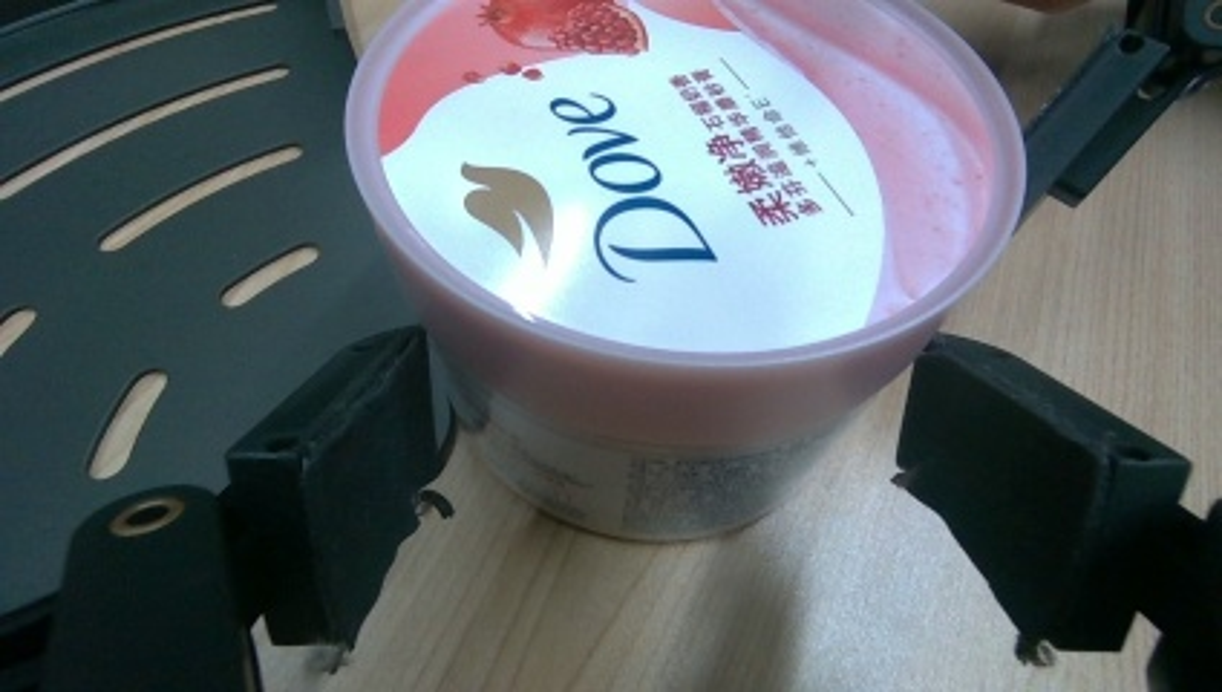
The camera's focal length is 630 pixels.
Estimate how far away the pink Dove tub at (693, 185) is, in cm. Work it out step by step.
Real size: about 6.7 cm
Edge pixels: (399, 269), (987, 269)
Apparent size = 987 - 399 = 588 px
Depth = focal length * real size / apparent size = 630 * 6.7 / 588 = 7.2 cm
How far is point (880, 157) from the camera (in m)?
0.079
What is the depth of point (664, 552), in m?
0.125
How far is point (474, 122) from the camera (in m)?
0.079
